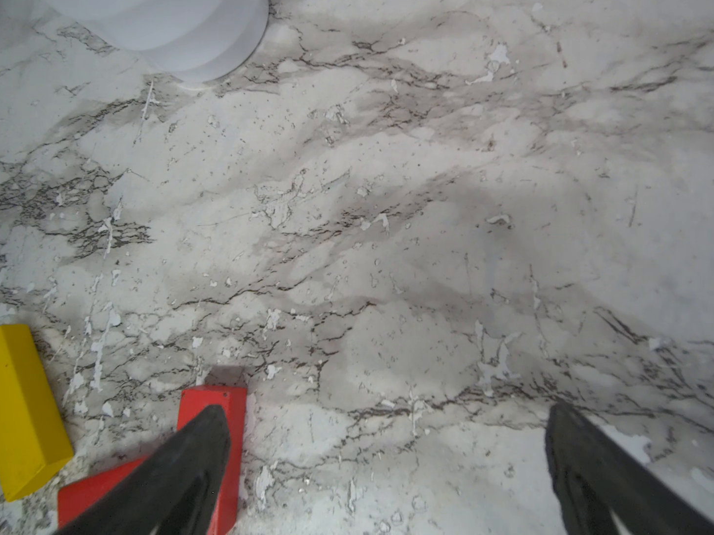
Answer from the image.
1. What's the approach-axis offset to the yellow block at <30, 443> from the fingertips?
roughly 5.1 centimeters
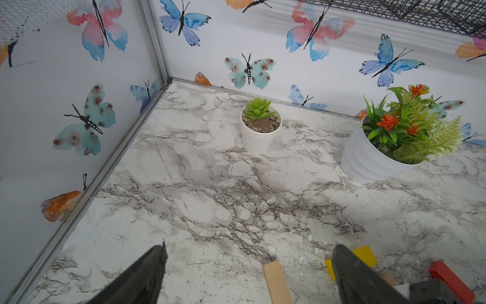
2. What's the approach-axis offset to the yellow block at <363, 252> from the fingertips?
roughly 14.2 centimeters
